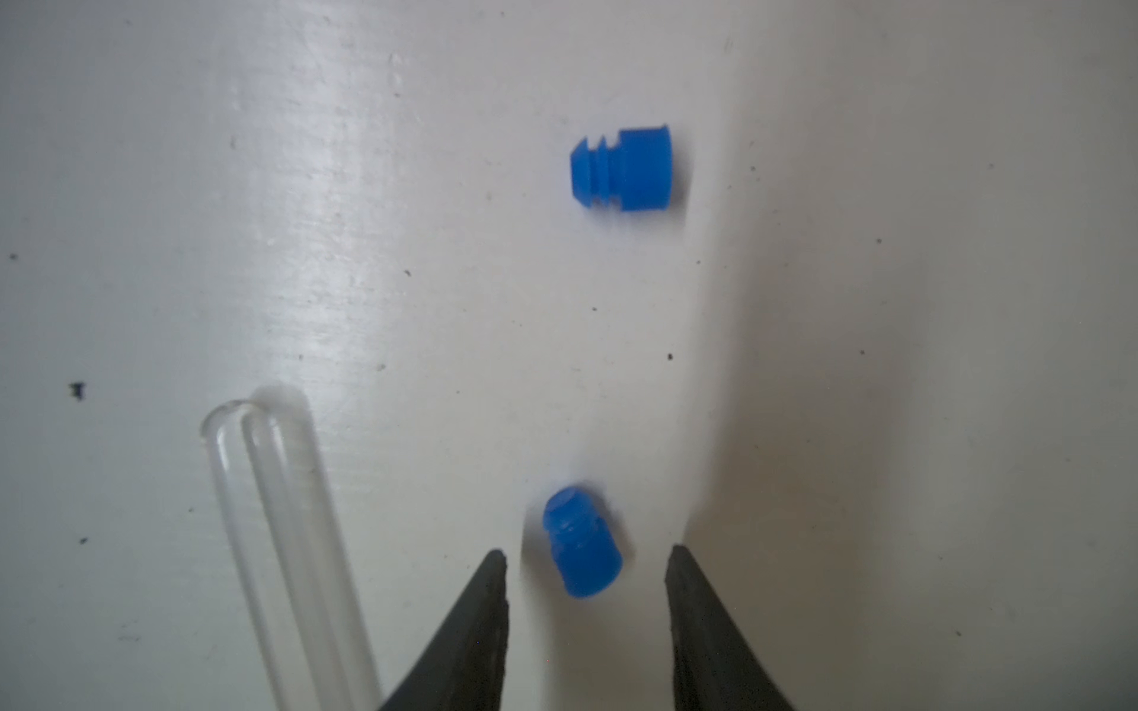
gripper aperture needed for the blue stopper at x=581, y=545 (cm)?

1.6

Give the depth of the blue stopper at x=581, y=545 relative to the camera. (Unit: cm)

10.1

